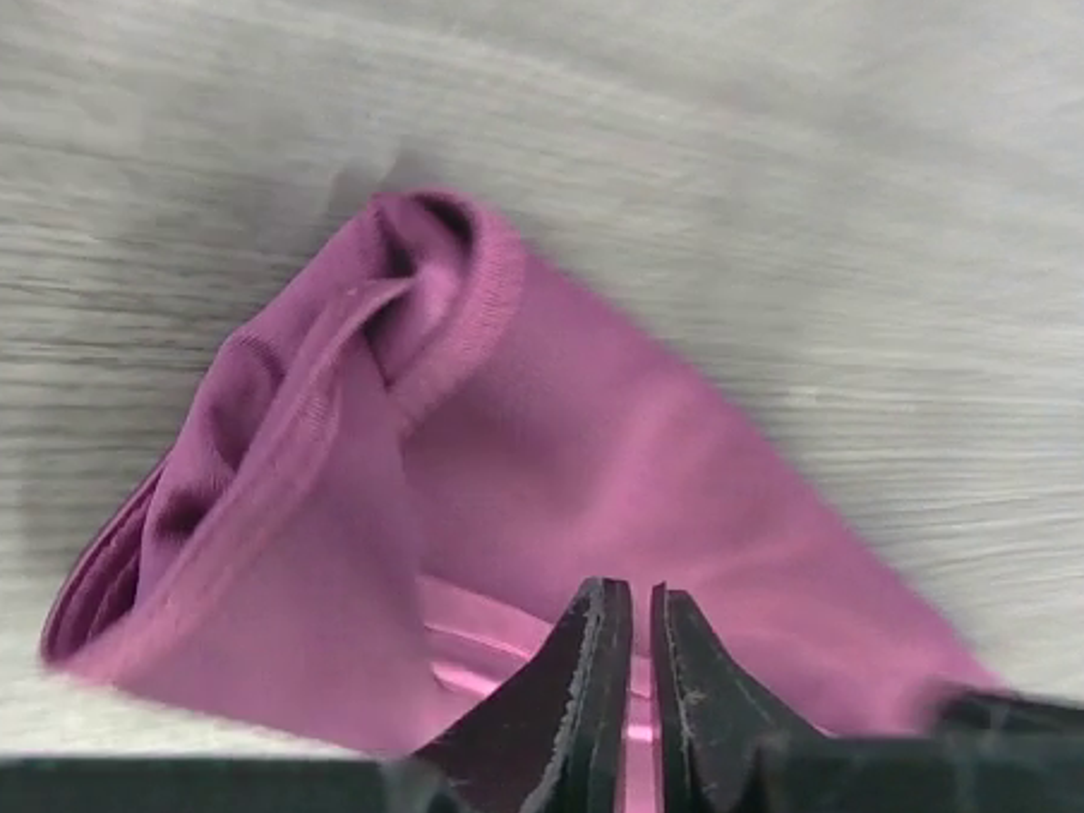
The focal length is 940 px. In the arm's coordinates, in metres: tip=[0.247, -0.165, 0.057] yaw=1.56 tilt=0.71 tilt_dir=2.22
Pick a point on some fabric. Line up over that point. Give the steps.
Fabric: at (440, 437)
Going straight down, the gripper lands at: (536, 518)
Gap right in the image ≈ -0.017 m
Gap up in the image ≈ 0.021 m
Image right, in the arm's axes = (cos(yaw), sin(yaw)) = (cos(1.56), sin(1.56)) = (0.011, 1.000)
Image up, in the arm's axes = (-sin(yaw), cos(yaw)) = (-1.000, 0.011)
Move = gap right × image right + gap up × image up = -0.017 × (0.011, 1.000) + 0.021 × (-1.000, 0.011) = (-0.021, -0.017) m
New position = tip + move = (0.247, -0.165) + (-0.021, -0.017) = (0.226, -0.182) m
Length of the move = √((-0.021)² + (-0.017)²) = 0.027 m
Lined up already (within 0.02 m)? 0.027 ≥ 0.02, so no
